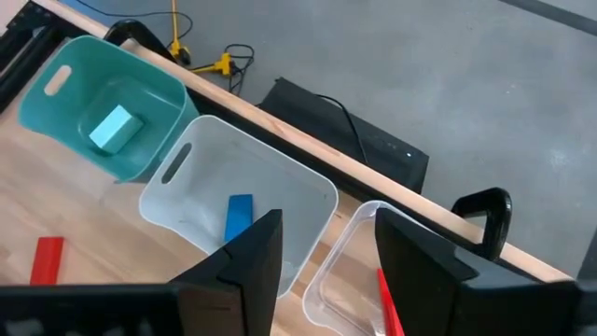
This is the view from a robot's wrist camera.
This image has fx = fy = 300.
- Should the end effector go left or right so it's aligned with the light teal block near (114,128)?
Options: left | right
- left
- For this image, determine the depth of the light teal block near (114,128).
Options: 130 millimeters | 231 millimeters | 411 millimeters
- 411 millimeters
